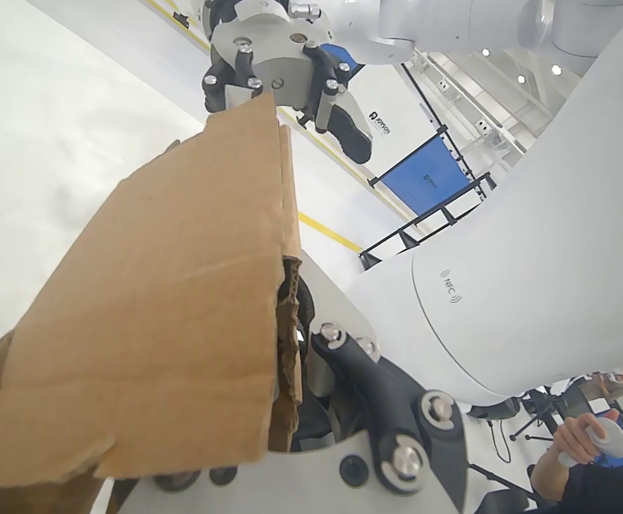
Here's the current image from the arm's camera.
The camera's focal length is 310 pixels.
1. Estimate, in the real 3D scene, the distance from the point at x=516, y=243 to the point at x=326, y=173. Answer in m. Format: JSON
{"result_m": 2.8}
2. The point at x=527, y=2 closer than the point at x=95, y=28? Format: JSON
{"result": true}
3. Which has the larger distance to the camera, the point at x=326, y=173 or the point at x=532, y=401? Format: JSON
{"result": "point at x=532, y=401"}
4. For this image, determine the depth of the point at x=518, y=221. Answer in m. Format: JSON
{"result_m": 0.3}
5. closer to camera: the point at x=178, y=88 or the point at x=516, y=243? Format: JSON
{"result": "point at x=516, y=243"}
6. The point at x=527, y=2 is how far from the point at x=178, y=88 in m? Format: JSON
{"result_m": 2.1}
